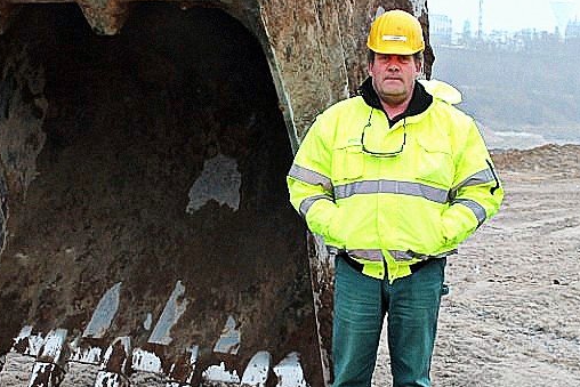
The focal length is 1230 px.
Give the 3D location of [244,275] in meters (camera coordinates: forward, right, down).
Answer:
(4.36, -0.16, 0.29)

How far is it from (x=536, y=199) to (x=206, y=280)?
715 centimetres

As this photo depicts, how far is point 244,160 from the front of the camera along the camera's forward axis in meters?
4.58

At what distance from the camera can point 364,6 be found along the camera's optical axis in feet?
12.6

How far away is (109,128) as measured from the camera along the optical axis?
4667 millimetres

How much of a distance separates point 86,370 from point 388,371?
1.23m

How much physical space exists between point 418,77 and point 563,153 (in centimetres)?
1143

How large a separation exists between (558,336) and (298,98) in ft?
9.08

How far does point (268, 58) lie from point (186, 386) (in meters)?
1.23

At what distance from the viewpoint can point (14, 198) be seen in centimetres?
446

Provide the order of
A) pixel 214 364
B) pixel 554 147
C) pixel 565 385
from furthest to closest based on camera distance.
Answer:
pixel 554 147, pixel 565 385, pixel 214 364

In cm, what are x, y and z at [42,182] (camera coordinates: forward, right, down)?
(456, -92, -4)

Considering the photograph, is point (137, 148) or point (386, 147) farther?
point (137, 148)

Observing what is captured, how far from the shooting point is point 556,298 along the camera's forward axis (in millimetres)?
6678

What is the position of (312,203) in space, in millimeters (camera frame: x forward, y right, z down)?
(3357, 61, 28)

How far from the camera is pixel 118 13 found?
3540 mm

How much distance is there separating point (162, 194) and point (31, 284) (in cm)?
61

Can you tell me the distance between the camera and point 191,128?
15.3 feet

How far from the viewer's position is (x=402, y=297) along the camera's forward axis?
11.2 feet

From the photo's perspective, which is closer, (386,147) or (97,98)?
(386,147)

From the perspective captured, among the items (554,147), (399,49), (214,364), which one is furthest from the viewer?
(554,147)

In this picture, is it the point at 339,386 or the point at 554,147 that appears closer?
the point at 339,386

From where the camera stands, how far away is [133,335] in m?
4.33
